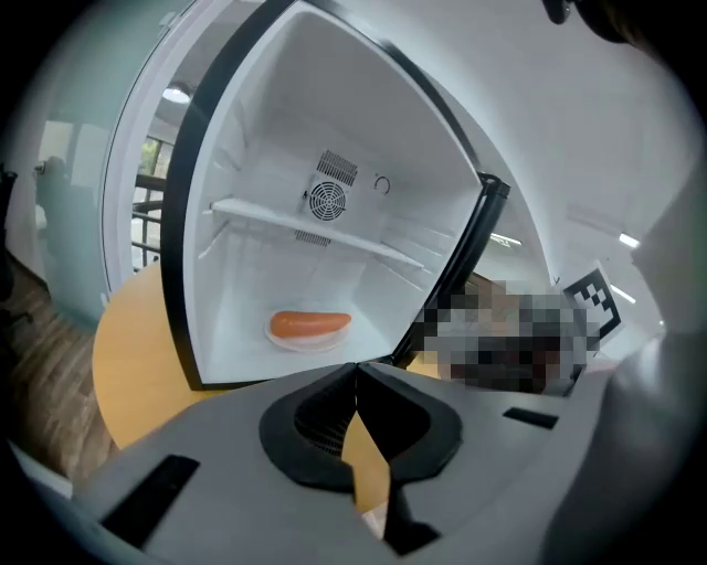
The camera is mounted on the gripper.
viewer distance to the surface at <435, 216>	32.2 cm
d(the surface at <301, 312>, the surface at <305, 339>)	5.1 cm
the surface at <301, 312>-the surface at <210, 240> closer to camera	The surface at <210, 240>
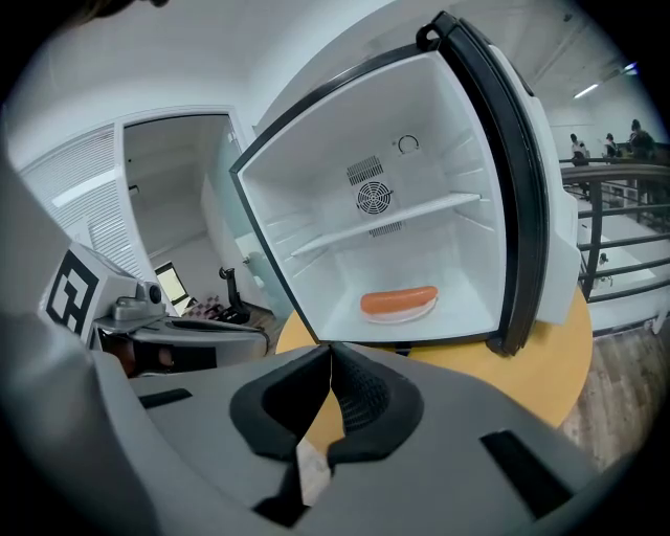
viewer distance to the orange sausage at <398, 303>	33.1 cm
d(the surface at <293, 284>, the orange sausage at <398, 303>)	23.4 cm
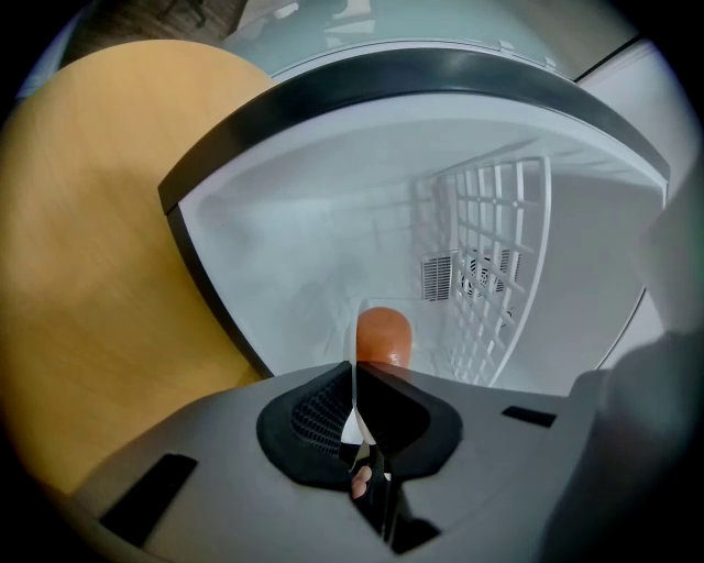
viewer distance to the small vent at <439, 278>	29.1 cm
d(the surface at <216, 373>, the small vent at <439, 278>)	34.3 cm
